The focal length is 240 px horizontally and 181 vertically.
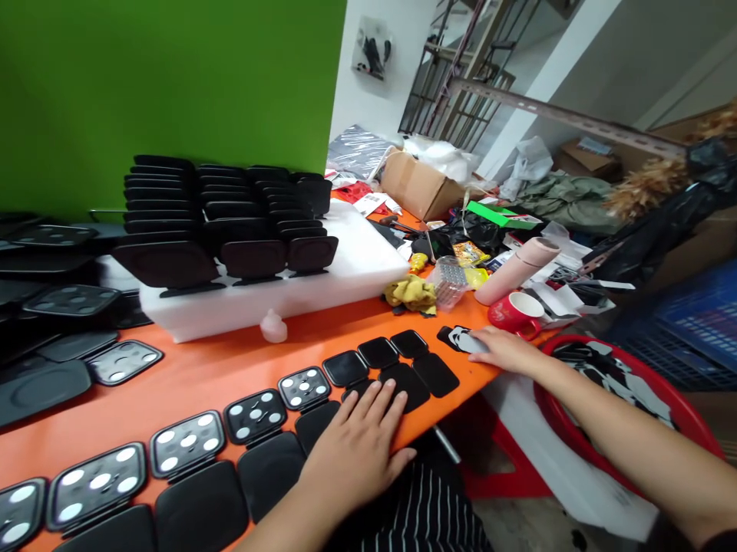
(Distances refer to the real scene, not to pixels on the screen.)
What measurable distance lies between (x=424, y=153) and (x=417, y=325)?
70.1 cm

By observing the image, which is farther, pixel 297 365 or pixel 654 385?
pixel 654 385

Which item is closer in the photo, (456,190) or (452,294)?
(452,294)

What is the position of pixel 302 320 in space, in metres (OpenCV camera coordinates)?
(-0.108, 0.101, 0.441)

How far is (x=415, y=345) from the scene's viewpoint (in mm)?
433

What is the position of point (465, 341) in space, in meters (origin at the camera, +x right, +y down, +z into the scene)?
(0.192, 0.172, 0.450)

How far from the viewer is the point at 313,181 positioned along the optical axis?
0.440 m

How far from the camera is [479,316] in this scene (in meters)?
0.521

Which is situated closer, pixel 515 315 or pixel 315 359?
pixel 315 359

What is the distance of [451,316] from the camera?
50.4 cm

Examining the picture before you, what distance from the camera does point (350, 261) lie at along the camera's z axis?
41.3 cm

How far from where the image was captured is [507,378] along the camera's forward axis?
0.488 metres

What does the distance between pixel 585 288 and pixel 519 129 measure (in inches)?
77.39

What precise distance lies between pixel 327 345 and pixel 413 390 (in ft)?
0.534

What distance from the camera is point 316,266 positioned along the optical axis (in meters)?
0.355

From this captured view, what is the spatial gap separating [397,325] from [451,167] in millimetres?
674

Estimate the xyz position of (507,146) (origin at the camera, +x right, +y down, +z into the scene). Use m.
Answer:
(1.079, -1.334, 1.701)

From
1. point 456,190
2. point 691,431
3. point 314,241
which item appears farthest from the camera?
point 456,190

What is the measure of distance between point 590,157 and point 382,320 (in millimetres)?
2373

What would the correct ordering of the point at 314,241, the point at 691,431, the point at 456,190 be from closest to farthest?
the point at 314,241 → the point at 691,431 → the point at 456,190

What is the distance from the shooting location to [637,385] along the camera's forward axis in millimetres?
424

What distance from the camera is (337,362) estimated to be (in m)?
0.392

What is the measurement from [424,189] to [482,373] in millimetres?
713
